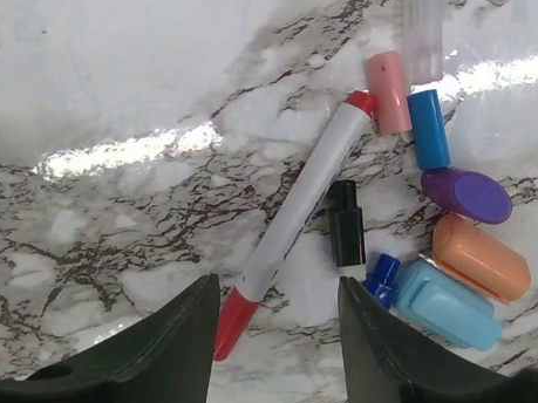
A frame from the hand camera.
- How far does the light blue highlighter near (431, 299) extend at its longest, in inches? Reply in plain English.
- A ruler laid along the light blue highlighter near (431, 299) would read about 1.8 inches.
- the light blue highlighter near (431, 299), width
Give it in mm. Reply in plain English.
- The light blue highlighter near (431, 299) has a width of 22 millimetres.
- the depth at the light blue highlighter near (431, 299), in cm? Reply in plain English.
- From where the picture was taken, the light blue highlighter near (431, 299) is about 18.3 centimetres away.
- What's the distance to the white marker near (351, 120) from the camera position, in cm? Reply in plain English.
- The range from the camera to the white marker near (351, 120) is 17.3 centimetres.
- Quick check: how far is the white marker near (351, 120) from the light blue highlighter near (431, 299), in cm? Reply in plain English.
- Measured in 3D, the distance from the white marker near (351, 120) to the light blue highlighter near (431, 299) is 7.8 centimetres.
